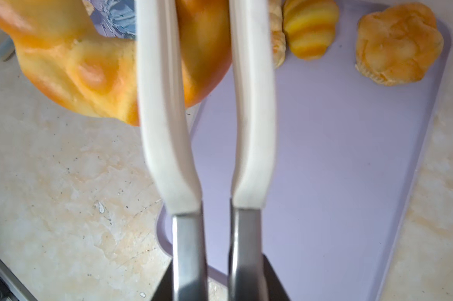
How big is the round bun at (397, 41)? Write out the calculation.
Physical size ≈ 8.3 cm
Edge pixels: (391, 7), (405, 83)
Size in the image = √((405 − 391)² + (83 − 7)²) = 77 px
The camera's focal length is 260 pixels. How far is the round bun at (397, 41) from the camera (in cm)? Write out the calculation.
Distance from the camera = focal length × physical size / size in the image = 260 × 8.3 / 77 = 28.0 cm
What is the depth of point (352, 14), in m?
0.344
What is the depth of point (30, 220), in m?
0.403
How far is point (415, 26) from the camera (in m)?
0.284
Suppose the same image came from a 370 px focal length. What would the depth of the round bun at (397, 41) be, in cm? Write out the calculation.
Distance from the camera = focal length × physical size / size in the image = 370 × 8.3 / 77 = 39.9 cm
